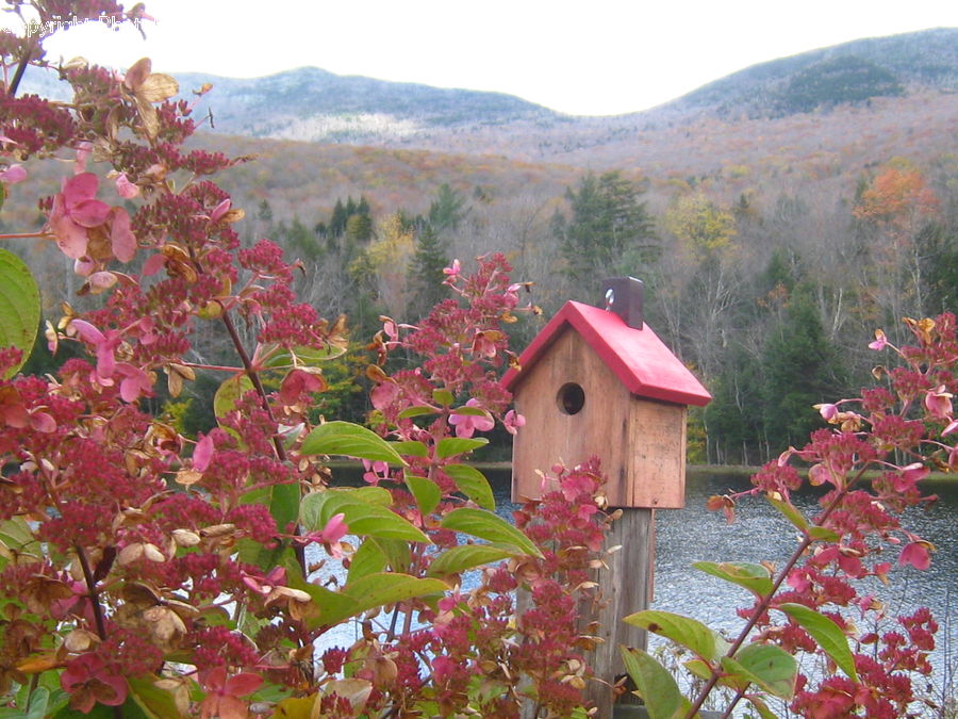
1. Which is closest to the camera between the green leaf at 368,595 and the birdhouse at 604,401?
Closer: the green leaf
